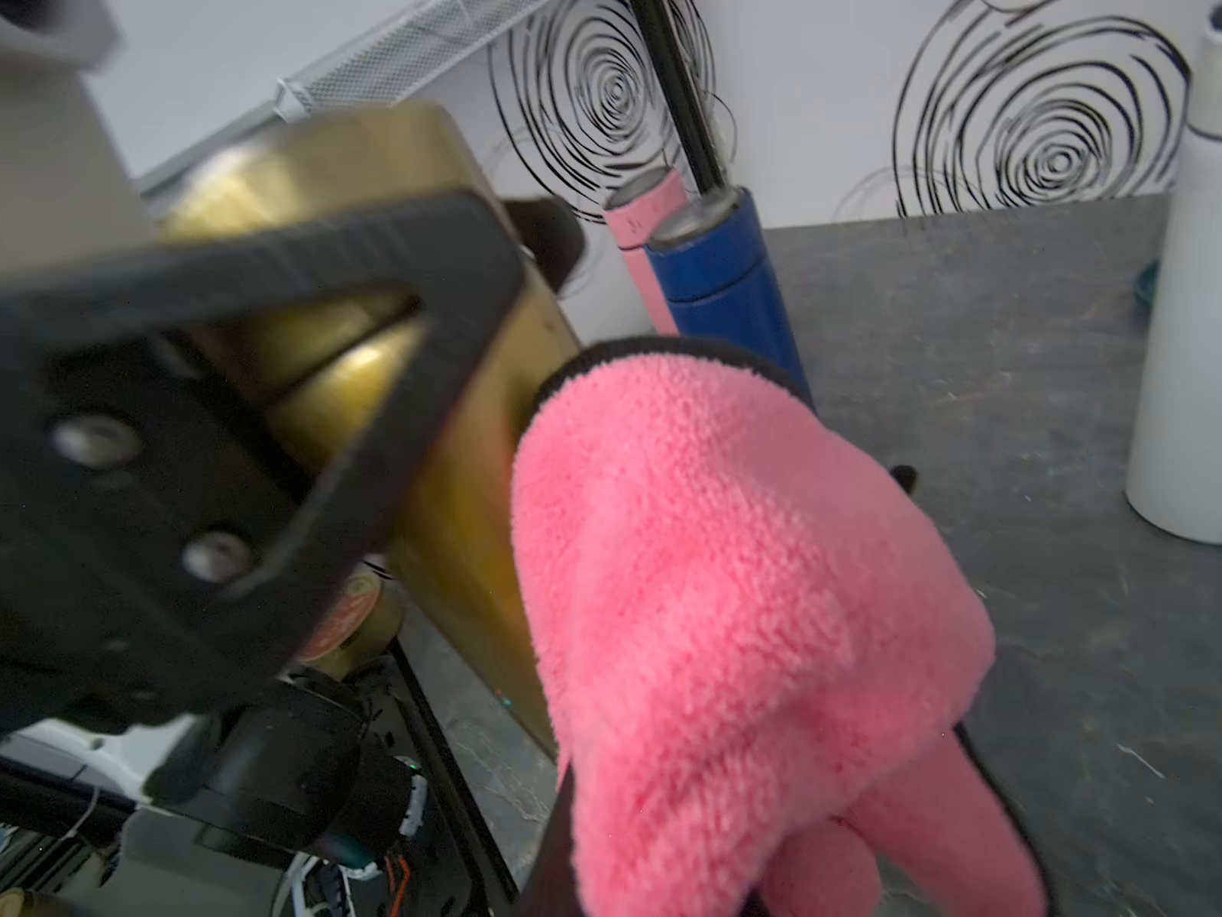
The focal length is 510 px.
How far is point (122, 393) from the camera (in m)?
0.075
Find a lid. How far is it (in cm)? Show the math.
Position in the image: (703, 215)
Edge pixels: (653, 246), (737, 191)
Size in pixels = √((737 - 653)² + (246 - 191)²) = 100 px
Real size ≈ 5.2 cm
Distance = focal length × real size / size in pixels = 510 × 5.2 / 100 = 26.5 cm
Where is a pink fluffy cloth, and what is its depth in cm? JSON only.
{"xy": [764, 638], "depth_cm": 5.8}
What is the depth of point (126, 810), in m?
0.520
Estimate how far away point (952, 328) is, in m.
0.454
